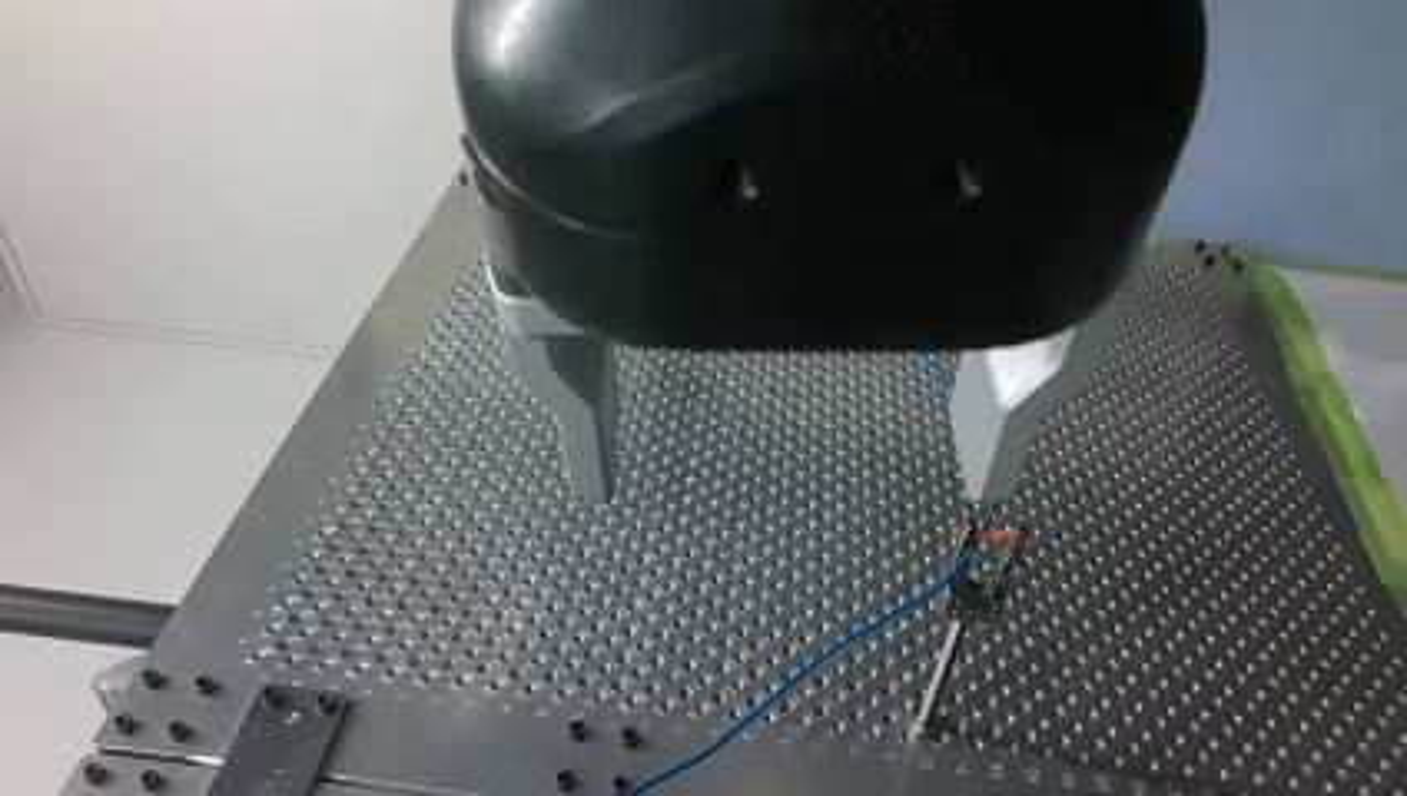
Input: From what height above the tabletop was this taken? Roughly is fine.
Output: 0.50 m
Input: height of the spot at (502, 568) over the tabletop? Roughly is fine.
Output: 0.00 m
